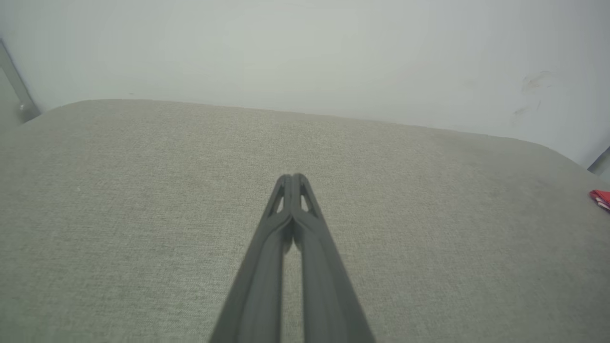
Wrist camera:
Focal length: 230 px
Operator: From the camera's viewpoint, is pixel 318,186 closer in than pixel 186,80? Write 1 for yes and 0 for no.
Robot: 1
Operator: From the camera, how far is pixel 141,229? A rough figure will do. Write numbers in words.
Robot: eight inches
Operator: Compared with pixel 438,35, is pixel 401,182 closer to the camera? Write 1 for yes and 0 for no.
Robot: 1
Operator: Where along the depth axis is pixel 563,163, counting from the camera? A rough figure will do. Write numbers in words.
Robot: eighteen inches
